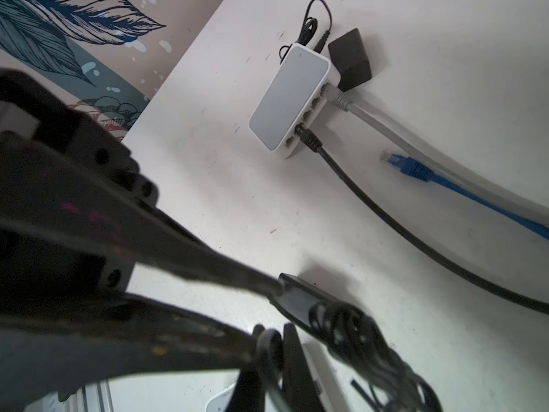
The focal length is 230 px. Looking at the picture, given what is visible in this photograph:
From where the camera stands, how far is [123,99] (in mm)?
521

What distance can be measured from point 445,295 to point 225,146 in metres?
0.290

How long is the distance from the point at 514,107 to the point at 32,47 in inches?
26.69

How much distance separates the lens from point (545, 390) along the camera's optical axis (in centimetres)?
13.3

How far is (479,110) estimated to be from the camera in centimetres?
19.1

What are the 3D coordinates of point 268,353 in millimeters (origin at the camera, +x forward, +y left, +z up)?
(78, 2, -46)

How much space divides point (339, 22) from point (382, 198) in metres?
0.235

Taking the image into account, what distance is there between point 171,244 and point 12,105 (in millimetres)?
67

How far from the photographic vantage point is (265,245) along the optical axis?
0.249 meters

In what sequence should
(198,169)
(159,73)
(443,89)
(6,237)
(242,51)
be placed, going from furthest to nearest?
(159,73) → (242,51) → (198,169) → (443,89) → (6,237)

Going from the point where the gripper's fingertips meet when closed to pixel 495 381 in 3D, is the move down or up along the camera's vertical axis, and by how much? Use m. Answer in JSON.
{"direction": "down", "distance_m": 0.051}

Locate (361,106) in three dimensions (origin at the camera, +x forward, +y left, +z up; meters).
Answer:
(0.244, -0.092, 0.098)

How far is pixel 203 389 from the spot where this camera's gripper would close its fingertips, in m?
0.198

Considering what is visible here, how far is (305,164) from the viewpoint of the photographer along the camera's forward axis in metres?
0.256

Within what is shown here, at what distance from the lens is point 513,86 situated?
0.184 m

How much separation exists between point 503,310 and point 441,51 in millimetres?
214

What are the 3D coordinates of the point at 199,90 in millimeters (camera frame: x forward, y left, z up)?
(413, 135, 194)

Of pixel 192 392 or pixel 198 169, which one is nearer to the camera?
pixel 192 392

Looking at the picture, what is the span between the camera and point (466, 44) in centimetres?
21.1

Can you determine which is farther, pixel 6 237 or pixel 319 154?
pixel 319 154

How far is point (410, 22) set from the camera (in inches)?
9.69

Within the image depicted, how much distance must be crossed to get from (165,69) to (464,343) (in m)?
0.663

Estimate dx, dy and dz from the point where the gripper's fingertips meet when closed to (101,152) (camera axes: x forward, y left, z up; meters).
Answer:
(0.009, 0.077, 0.072)

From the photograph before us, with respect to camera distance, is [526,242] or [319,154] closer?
[526,242]

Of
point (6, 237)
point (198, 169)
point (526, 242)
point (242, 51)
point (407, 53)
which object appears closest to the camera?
point (6, 237)

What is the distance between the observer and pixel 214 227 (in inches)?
11.55

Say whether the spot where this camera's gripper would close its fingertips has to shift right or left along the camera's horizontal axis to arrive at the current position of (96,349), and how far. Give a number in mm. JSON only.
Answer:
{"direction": "left", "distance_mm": 41}
